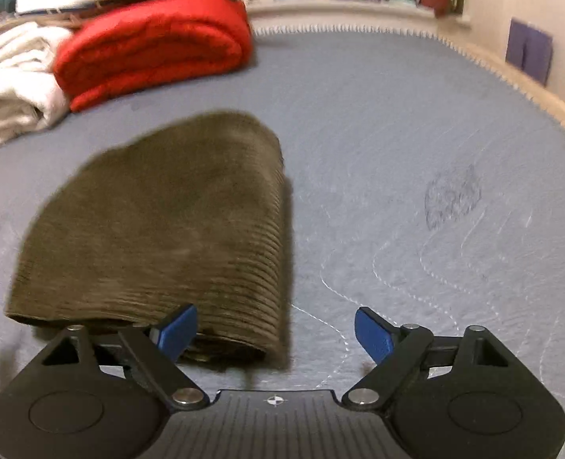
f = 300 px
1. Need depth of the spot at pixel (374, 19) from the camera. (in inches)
38.7in.
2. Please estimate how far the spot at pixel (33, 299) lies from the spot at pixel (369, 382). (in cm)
32.6cm.
